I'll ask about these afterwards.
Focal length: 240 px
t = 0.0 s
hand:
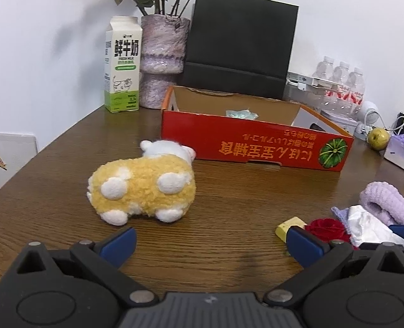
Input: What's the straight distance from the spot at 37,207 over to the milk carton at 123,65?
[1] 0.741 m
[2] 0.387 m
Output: [2]
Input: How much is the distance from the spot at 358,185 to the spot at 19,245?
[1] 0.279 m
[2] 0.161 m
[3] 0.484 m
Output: [3]
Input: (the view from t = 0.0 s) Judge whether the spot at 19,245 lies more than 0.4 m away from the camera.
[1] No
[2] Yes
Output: [1]
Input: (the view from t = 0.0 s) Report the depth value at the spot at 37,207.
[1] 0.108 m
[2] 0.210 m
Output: [2]
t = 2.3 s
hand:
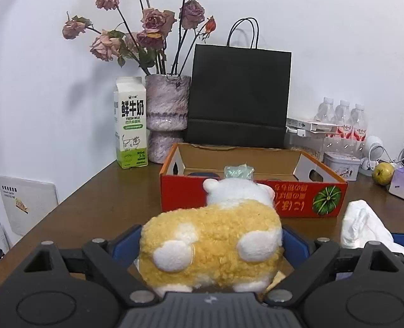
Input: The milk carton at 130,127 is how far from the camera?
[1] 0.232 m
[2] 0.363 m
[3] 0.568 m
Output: [3]
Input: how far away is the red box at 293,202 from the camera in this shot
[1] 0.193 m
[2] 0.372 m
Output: [2]
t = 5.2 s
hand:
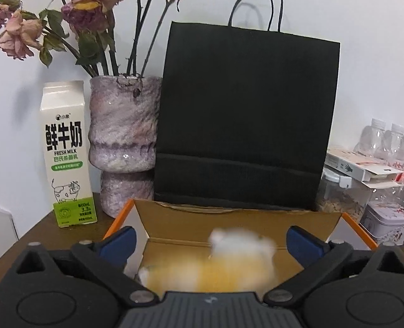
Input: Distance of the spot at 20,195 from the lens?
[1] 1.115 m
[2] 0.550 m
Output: [2]
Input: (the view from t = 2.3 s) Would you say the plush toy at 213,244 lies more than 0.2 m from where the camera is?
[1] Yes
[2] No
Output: [2]
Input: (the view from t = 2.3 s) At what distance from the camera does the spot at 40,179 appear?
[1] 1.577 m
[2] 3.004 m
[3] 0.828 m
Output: [3]
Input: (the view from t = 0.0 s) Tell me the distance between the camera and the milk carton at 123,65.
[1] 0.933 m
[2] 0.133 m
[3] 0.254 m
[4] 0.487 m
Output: [4]
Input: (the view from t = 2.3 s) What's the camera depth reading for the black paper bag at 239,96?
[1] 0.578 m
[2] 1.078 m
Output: [1]
